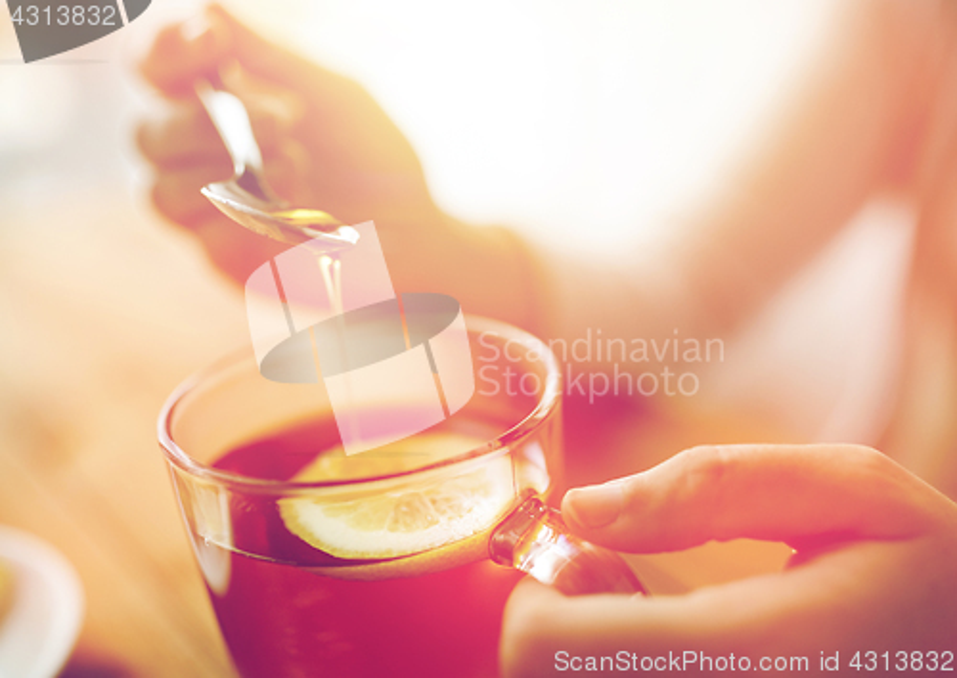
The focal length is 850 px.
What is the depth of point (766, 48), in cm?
22.9
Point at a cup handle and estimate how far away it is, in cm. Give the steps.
Location: (557, 554)
Edges: (498, 525), (645, 594)
Span in pixels = √((645 - 498)² + (594 - 525)²) = 162 px
Physical span ≈ 2.8 cm
Distance from the camera = focal length × physical span / span in pixels = 850 × 2.8 / 162 = 14.7 cm
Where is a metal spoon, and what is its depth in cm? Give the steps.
Location: (255, 186)
Edges: (196, 85), (324, 251)
Span in pixels = √((324 - 196)² + (251 - 85)²) = 210 px
Physical span ≈ 4.7 cm
Distance from the camera = focal length × physical span / span in pixels = 850 × 4.7 / 210 = 19.0 cm
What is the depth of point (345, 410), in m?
0.206
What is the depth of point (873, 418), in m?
0.252
